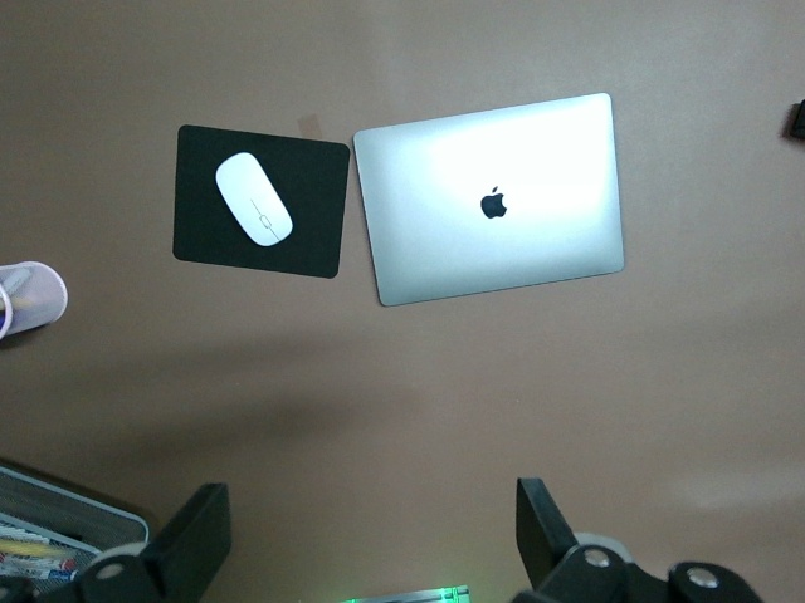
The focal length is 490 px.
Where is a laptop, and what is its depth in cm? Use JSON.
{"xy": [493, 200], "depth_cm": 58.2}
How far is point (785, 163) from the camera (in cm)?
57.7
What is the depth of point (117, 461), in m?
0.648
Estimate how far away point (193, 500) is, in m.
0.136
